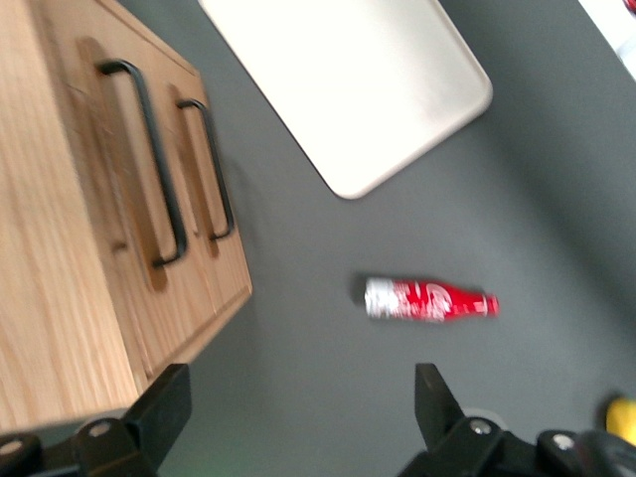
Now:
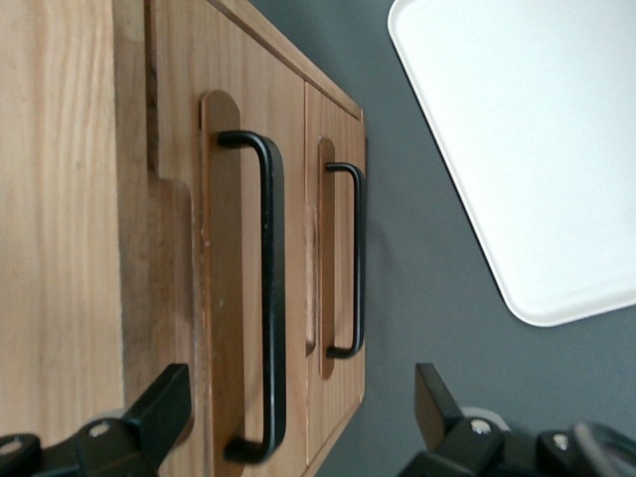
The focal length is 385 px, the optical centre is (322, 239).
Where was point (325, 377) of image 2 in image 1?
[214, 257]
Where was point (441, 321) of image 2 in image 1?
[293, 215]
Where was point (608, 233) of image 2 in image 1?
[378, 126]
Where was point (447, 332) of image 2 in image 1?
[299, 221]
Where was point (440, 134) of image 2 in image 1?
[259, 79]
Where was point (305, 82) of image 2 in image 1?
[147, 42]
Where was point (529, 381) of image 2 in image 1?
[358, 237]
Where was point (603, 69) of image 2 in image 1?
[350, 19]
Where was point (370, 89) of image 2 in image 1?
[198, 54]
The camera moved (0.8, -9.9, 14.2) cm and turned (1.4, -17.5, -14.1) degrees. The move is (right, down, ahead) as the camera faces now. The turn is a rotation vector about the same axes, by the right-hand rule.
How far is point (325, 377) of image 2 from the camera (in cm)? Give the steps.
Same point in image 1: (214, 257)
Lens distortion: small
Without the rotation = (214, 257) rotated by (-1.4, 17.5, 14.1) degrees = (331, 254)
Parallax in y = 254 − 377 = -123 px
Pixels from centre = 254 − 239 = 15 px
Depth = (focal length × move down − pixels from centre × move ahead) ÷ parallax = (385 × (-9.9) − 15 × 14.2) ÷ (-123) = (-3811.5 − 213) ÷ (-123) = -4024.5 ÷ (-123) = 32.7 cm
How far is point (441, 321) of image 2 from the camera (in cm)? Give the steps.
Same point in image 1: (293, 215)
Lens distortion: small
Without the rotation = (293, 215) rotated by (-1.4, 17.5, 14.1) degrees = (417, 232)
Parallax in y = 232 − 321 = -89 px
Pixels from centre = 232 − 239 = -7 px
Depth = (focal length × move down − pixels from centre × move ahead) ÷ parallax = (385 × (-9.9) − (-7) × 14.2) ÷ (-89) = (-3811.5 − (-99.4)) ÷ (-89) = -3712.1 ÷ (-89) = 41.7 cm
